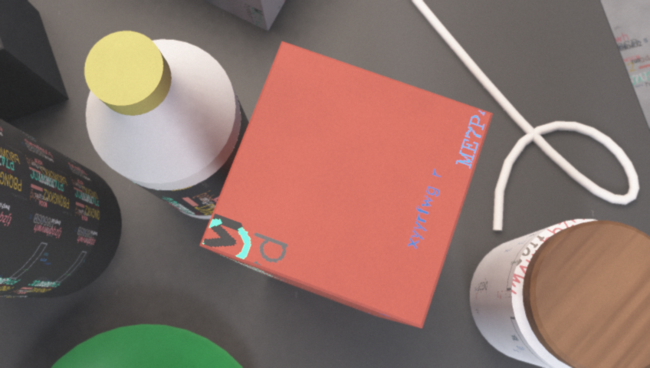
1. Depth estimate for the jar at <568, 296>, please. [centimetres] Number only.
27.8
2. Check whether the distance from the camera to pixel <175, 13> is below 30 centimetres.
No
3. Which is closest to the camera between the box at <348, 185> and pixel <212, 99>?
box at <348, 185>
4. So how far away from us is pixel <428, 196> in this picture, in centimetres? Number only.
19.6
